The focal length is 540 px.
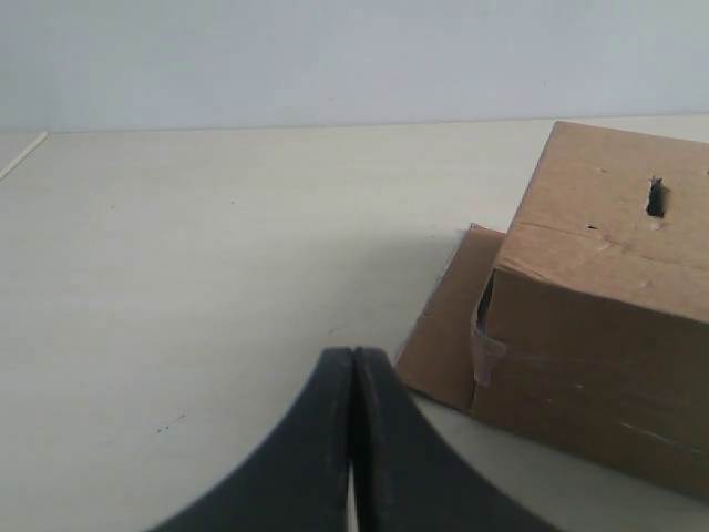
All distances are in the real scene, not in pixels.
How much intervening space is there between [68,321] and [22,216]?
0.179 metres

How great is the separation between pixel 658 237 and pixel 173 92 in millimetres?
542

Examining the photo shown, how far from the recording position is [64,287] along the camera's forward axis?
0.431 m

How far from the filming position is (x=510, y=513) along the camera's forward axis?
62mm

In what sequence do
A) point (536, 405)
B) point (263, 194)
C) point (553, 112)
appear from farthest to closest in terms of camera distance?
point (553, 112) → point (263, 194) → point (536, 405)

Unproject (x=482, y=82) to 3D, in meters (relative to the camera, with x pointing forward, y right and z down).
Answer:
(0.639, 0.152, -0.186)

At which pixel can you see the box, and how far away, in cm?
[599, 334], 25.8 cm

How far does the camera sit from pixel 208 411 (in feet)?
1.084

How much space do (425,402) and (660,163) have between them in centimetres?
20.9

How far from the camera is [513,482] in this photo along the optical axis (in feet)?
0.951

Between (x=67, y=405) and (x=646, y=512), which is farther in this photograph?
(x=67, y=405)

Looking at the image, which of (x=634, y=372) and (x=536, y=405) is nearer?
(x=634, y=372)

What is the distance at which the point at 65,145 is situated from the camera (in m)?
0.647

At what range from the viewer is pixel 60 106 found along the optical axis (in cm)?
65.5

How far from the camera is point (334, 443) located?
3.11 inches

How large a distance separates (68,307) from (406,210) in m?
0.292

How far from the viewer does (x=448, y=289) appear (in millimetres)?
413

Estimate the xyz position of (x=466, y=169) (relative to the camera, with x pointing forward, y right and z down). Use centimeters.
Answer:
(57.3, 12.0, -7.6)
